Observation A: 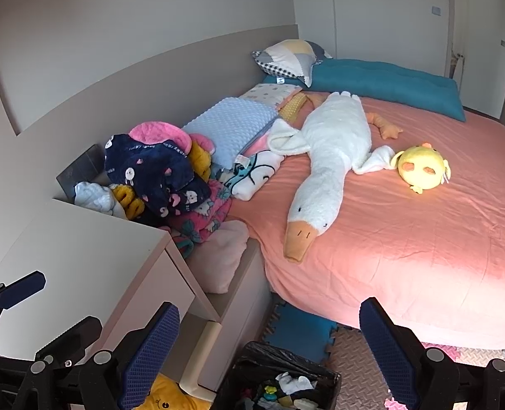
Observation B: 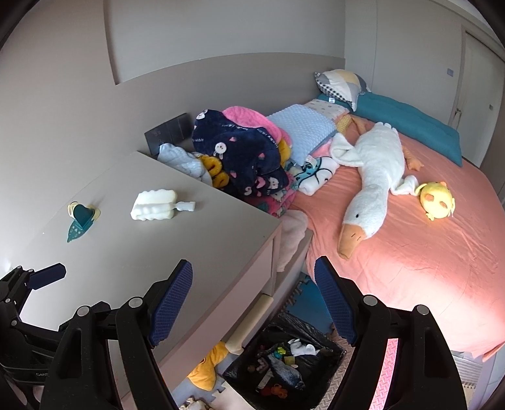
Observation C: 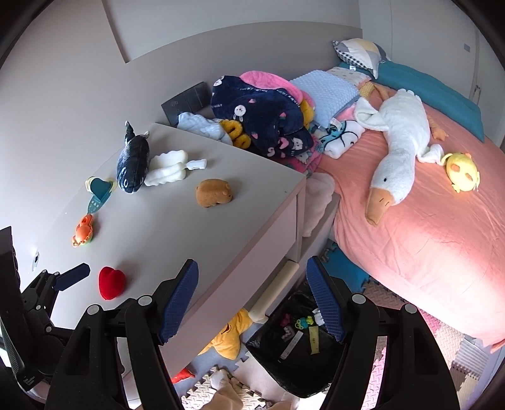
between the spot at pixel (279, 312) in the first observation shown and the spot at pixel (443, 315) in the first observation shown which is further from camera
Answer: The spot at pixel (279, 312) in the first observation shown is more distant.
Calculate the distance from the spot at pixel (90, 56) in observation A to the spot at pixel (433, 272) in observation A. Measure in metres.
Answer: They're about 1.201 metres apart.
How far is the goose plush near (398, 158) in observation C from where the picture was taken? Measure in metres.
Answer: It's 0.474 metres away.
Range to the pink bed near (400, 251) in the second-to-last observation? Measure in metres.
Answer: 0.541 metres.
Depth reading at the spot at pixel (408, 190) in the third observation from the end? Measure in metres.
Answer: It's about 0.773 metres away.
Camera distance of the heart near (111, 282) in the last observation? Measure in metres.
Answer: It's roughly 0.190 metres from the lens.
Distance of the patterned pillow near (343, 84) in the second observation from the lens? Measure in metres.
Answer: That's 1.261 metres.
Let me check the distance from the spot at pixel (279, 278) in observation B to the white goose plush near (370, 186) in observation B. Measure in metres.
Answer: They're about 0.458 metres apart.
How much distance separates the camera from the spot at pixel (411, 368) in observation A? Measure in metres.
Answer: The camera is 0.060 metres from the spot at pixel (411, 368) in observation A.
